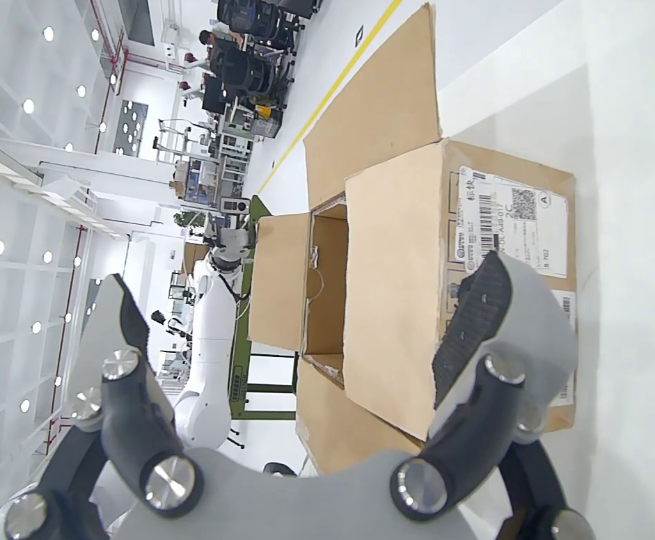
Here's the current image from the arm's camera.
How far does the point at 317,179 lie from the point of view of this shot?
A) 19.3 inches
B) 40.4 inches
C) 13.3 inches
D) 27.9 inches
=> A
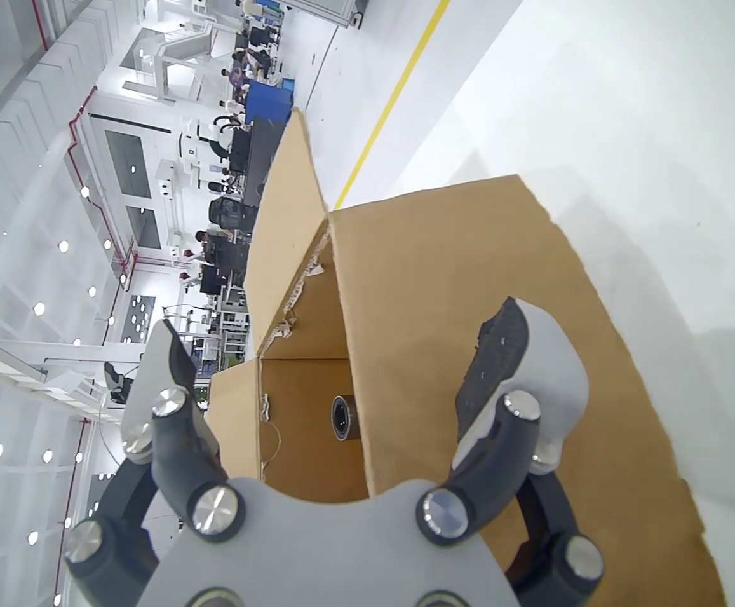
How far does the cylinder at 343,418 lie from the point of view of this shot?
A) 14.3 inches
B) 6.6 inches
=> A
